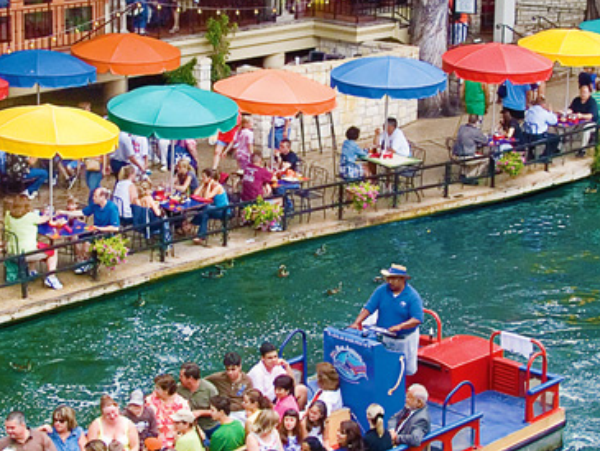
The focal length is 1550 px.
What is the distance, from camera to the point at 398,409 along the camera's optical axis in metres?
16.0

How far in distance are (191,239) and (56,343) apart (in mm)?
3524

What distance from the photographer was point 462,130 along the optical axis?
2630 cm

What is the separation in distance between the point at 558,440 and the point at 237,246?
7165mm

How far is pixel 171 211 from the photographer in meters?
22.3

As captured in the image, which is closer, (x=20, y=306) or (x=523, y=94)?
(x=20, y=306)

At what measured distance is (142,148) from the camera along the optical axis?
24439 mm

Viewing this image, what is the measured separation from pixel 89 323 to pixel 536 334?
582cm

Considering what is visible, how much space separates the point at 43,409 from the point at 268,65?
14.6 m

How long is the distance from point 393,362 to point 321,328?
15.3 ft

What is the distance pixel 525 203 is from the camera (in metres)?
26.4

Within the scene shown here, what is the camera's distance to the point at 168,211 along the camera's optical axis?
876 inches

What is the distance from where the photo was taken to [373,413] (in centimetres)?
1490

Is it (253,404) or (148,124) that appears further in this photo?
(148,124)

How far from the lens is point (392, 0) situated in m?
32.4

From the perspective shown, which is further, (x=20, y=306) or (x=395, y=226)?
(x=395, y=226)

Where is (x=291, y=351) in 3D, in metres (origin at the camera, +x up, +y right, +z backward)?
(-1.60, -0.11, -19.70)

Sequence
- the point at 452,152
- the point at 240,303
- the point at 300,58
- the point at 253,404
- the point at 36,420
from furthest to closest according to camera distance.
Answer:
the point at 300,58 → the point at 452,152 → the point at 240,303 → the point at 36,420 → the point at 253,404

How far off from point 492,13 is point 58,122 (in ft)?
62.5

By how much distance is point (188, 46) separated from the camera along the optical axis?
2899 cm

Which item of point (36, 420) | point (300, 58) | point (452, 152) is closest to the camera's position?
point (36, 420)

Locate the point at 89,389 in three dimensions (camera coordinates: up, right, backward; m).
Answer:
(-1.92, -2.48, -18.24)

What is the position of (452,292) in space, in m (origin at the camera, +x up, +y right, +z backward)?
(-0.94, 2.15, -21.85)
